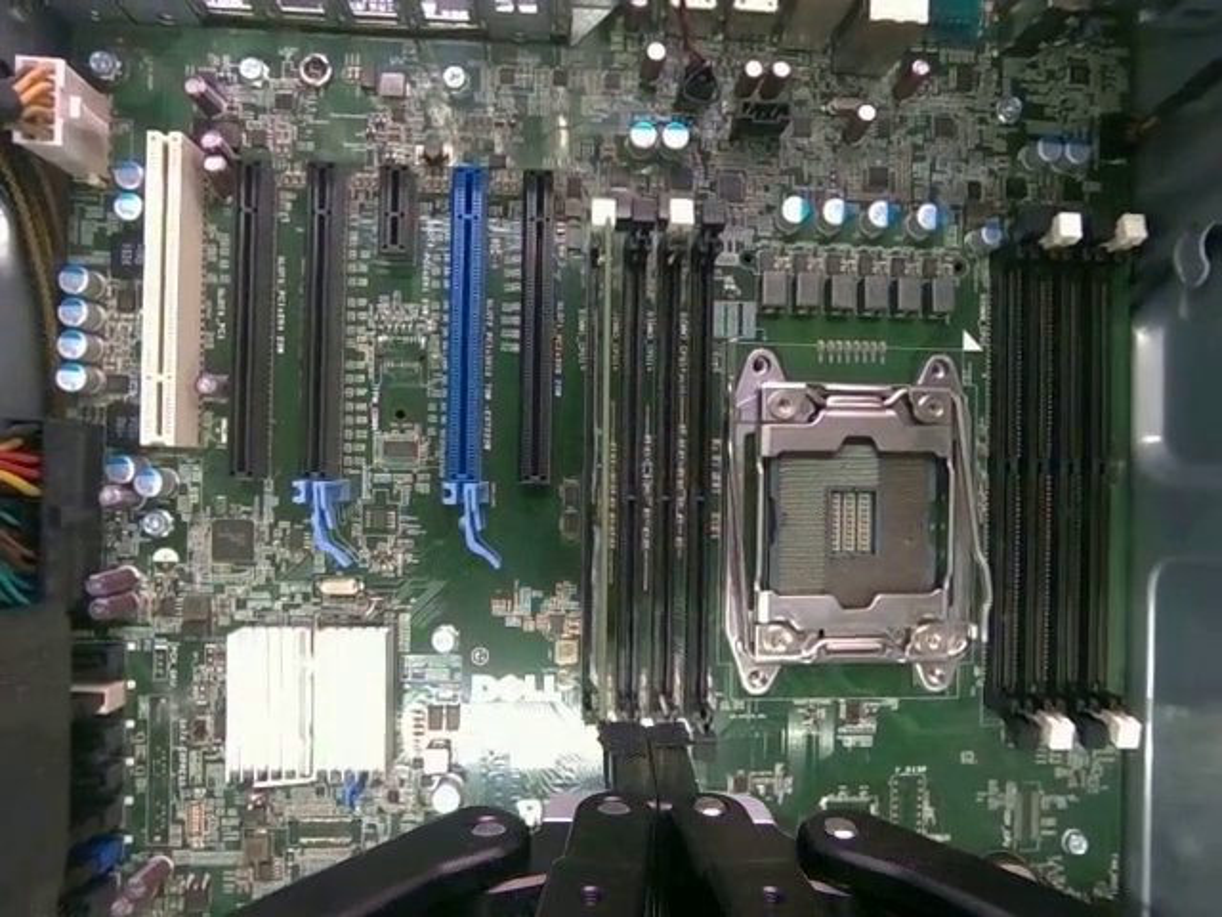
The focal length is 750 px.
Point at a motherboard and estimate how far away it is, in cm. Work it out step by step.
Location: (659, 367)
Edge pixels: (107, 463), (1124, 445)
Size in pixels = √((1124 − 107)² + (463 − 445)²) = 1017 px
True size ≈ 30.6 cm
Distance from the camera = focal length × true size ÷ size in pixels = 750 × 30.6 ÷ 1017 = 22.6 cm
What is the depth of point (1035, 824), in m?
0.23
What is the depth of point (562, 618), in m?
0.22
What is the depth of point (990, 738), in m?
0.23
